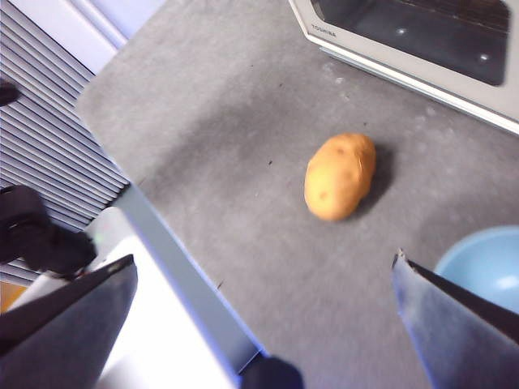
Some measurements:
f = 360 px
The alignment correction needed for the oven in the end effector's frame is 0.137 meters to the right and 0.087 meters up.
Straight-line range from the fingertips to the potato: 0.233 meters.
The lateral offset of the bowl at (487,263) from the gripper fingertips is 0.176 meters to the right.
Along the tool axis, the oven sits beyond the tool tip by 0.234 meters.
